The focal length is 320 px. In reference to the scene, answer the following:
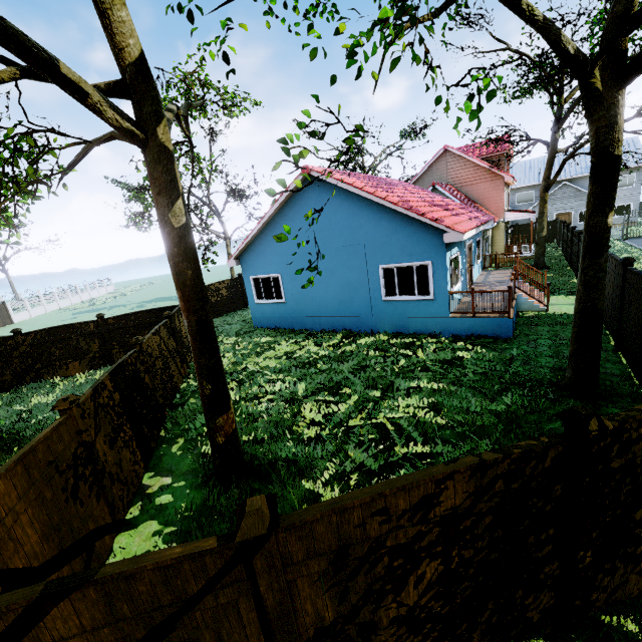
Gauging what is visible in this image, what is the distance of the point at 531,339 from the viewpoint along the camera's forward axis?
1065cm

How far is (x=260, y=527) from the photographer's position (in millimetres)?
2242

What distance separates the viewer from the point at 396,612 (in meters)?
2.87

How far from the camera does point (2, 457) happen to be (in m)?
8.15

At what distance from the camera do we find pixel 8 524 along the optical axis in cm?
351

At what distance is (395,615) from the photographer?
9.45 feet

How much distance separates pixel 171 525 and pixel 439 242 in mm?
10743

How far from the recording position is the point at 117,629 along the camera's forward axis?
7.53 feet

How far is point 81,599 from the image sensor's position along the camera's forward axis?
2201 mm

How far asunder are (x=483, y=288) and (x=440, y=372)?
23.9ft

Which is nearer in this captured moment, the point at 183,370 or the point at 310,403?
the point at 310,403

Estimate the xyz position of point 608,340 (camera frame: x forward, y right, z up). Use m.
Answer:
(9.90, 8.86, -0.60)

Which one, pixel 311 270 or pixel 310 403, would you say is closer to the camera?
pixel 311 270

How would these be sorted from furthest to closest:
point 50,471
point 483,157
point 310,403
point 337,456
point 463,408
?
point 483,157
point 310,403
point 463,408
point 337,456
point 50,471

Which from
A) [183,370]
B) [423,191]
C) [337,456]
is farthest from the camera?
[423,191]

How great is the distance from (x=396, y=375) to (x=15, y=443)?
10940mm

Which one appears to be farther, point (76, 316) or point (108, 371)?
point (76, 316)

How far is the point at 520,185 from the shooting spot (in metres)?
39.4

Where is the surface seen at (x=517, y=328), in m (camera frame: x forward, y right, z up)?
(11.76, 7.18, -0.28)

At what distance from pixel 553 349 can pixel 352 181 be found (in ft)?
28.6

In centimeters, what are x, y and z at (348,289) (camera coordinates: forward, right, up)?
(1358, 117, 134)

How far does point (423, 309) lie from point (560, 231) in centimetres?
2458

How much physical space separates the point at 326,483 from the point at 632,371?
803 centimetres
